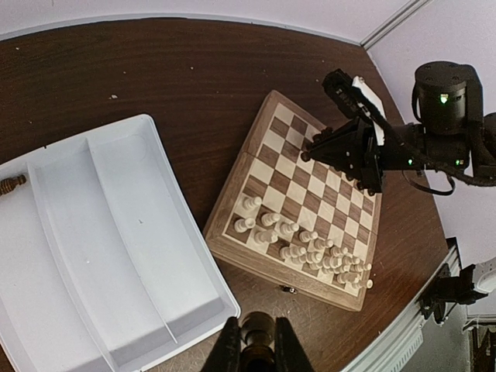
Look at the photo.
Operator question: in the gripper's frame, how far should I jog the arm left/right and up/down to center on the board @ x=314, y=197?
Right 8.7 cm, then down 8.2 cm
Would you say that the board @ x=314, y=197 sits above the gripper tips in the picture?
Yes
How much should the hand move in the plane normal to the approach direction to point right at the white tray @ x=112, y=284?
Left 16.6 cm, then down 11.5 cm
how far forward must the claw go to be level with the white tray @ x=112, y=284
12.7 cm
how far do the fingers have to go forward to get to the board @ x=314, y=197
29.6 cm
